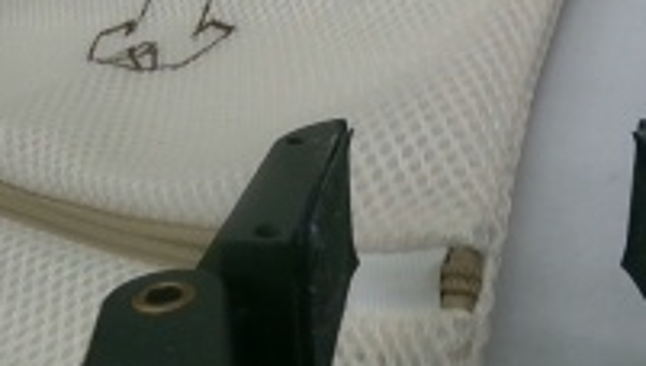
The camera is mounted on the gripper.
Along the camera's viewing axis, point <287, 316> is 7.4 cm out.
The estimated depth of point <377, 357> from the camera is 11.1 cm.
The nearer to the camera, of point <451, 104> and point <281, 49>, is point <451, 104>.
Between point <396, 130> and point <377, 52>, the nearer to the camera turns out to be point <396, 130>.
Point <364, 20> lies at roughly 21.5 cm from the camera.
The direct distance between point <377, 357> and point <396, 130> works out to 6.6 cm.
